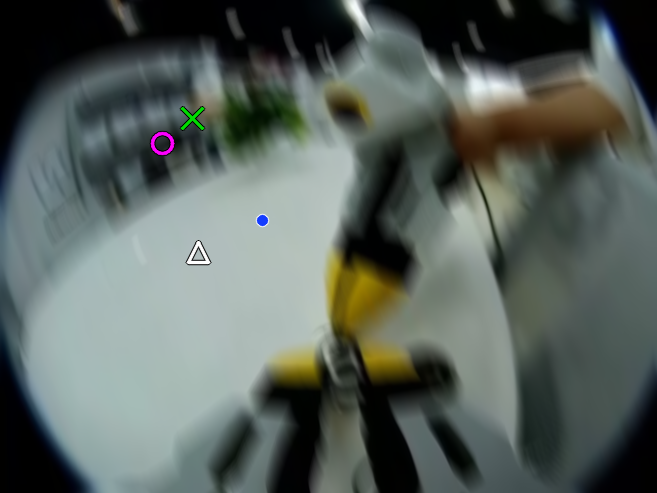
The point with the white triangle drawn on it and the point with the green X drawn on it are 223.5 centimetres apart.
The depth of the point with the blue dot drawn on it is 33.9 centimetres.
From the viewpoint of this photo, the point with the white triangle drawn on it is 27.6 centimetres away.
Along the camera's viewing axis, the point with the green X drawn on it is 154.1 centimetres out.
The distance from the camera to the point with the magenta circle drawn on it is 173.0 centimetres.
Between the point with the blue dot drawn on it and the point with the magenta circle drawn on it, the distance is 268.8 centimetres.
